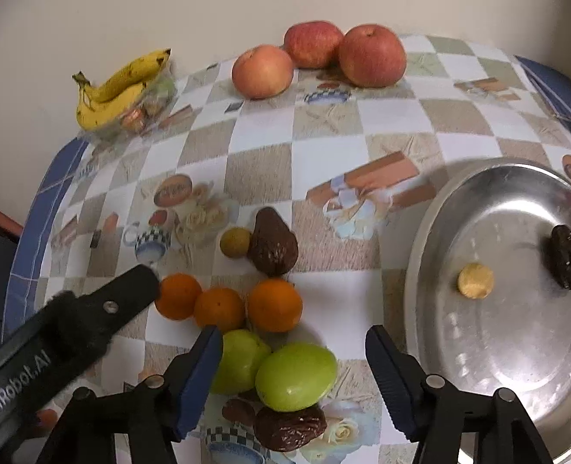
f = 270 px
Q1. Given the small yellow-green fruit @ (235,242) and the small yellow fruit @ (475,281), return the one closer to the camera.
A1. the small yellow fruit

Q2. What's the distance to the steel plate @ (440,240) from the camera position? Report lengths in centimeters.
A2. roughly 15.3 centimeters

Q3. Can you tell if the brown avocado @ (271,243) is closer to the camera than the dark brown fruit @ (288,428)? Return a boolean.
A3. false

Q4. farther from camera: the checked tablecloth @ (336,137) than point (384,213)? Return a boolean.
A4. true

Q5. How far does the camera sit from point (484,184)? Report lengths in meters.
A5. roughly 0.154 meters

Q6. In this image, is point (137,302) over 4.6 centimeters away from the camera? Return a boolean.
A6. true

